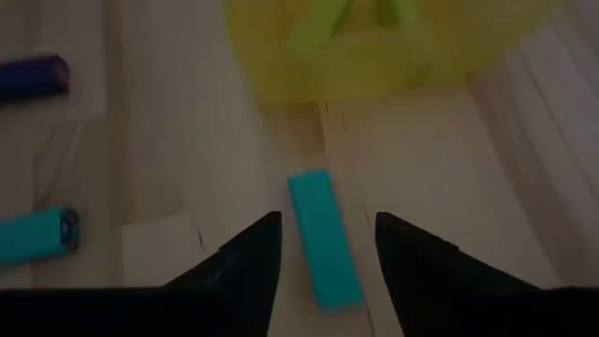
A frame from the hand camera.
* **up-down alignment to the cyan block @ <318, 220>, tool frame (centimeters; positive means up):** -3
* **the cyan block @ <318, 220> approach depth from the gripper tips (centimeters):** 6
